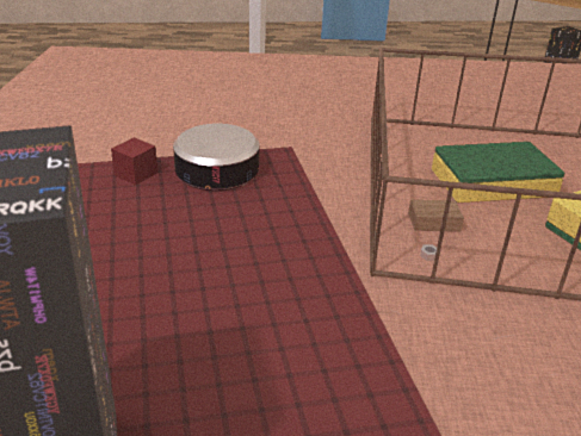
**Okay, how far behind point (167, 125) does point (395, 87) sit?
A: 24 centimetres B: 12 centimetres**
B

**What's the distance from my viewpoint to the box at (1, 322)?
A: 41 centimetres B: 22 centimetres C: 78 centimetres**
B

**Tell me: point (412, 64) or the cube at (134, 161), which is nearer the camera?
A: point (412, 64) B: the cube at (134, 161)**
B

